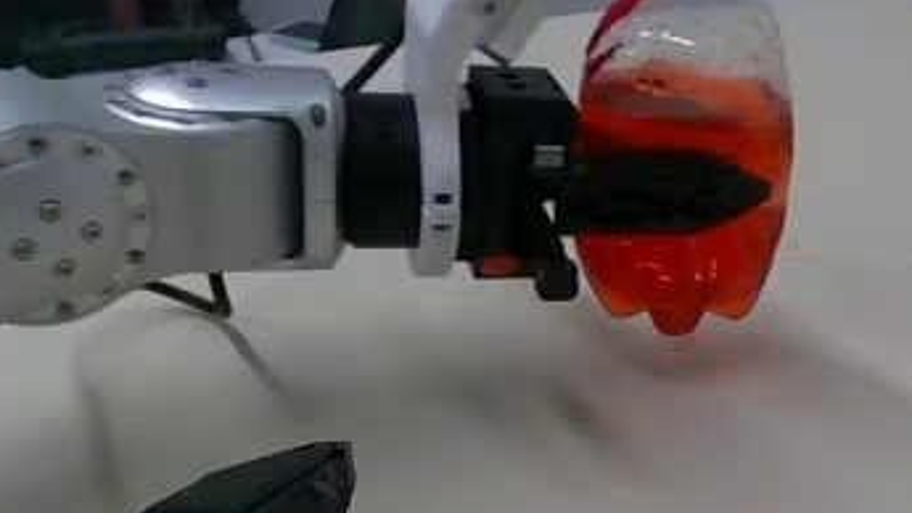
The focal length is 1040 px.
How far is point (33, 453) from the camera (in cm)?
33.6
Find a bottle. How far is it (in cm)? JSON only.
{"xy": [683, 72], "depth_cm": 32.5}
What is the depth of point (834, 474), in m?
0.34
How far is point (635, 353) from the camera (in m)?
0.39
